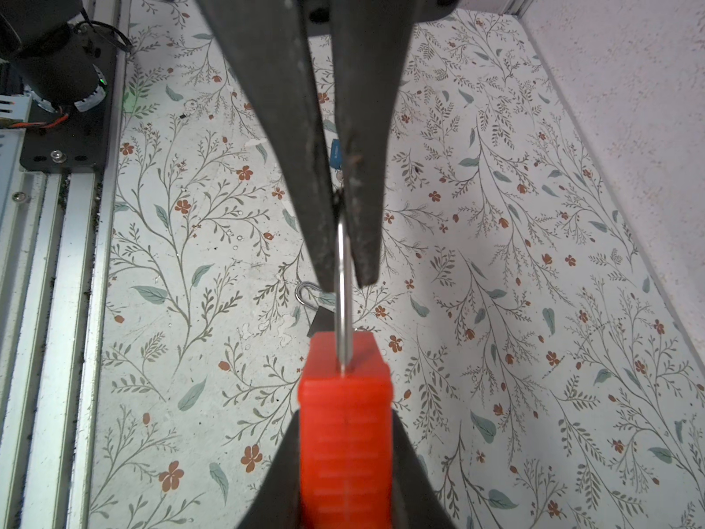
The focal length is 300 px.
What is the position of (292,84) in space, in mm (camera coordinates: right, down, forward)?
(-11, -30, 51)

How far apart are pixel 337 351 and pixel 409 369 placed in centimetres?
27.2

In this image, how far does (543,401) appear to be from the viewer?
0.346 metres

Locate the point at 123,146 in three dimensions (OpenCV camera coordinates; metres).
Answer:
(-0.261, -0.126, 0.326)

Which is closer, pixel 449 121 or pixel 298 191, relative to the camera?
pixel 298 191

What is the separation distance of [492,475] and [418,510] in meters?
0.317

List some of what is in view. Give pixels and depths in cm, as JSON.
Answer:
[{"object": "red lock", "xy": [346, 412], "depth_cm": 6.4}, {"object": "thin silver key", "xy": [342, 297], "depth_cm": 7.0}]

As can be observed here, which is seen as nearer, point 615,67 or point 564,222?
point 564,222

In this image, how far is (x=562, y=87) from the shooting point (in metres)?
0.589

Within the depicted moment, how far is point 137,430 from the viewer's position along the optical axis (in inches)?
9.87

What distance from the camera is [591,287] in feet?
1.372

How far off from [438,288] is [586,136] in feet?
1.510

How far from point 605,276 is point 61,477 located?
25.15 inches

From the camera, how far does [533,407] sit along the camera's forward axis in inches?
13.42

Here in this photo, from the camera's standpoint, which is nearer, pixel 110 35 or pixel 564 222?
pixel 110 35

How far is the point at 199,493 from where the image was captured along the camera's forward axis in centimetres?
24.8

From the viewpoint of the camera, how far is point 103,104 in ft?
1.065

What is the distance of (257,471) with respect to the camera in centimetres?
26.1
